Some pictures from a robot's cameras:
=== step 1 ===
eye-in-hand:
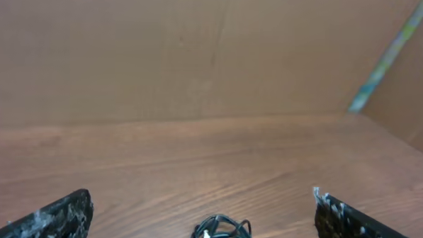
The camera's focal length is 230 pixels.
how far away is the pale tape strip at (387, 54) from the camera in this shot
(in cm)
88.0 centimetres.

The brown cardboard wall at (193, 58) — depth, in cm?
59.1 centimetres.

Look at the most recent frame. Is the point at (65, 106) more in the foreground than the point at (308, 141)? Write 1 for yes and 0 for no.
1

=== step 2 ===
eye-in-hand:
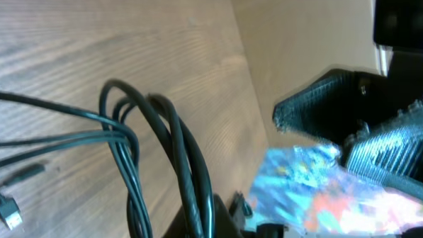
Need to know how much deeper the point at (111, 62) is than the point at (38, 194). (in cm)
11.1 centimetres.

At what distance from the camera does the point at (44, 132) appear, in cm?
26.6 centimetres.

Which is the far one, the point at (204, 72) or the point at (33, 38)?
The point at (204, 72).

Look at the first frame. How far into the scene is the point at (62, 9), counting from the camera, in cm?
42.9 centimetres.

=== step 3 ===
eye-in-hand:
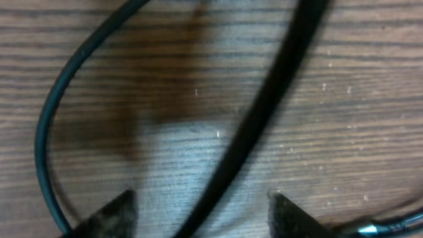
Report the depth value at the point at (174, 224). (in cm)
12.7 centimetres.

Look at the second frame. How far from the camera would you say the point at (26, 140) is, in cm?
24.9 centimetres.

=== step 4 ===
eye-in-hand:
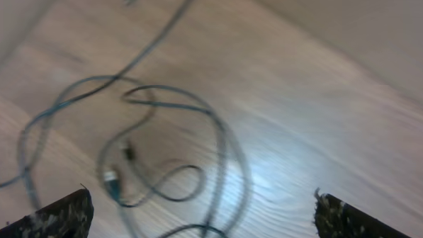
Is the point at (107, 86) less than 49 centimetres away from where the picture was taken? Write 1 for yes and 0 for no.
1

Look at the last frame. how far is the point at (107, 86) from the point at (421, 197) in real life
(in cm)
53.7 centimetres.

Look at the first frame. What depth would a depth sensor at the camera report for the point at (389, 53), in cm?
87.6 centimetres.

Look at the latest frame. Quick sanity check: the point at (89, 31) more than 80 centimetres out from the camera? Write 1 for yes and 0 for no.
0

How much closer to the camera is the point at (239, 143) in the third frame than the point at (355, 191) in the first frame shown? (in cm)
45.0 centimetres.

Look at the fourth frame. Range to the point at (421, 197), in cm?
37.4 centimetres.

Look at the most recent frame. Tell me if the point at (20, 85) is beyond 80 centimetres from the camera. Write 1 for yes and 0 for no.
0

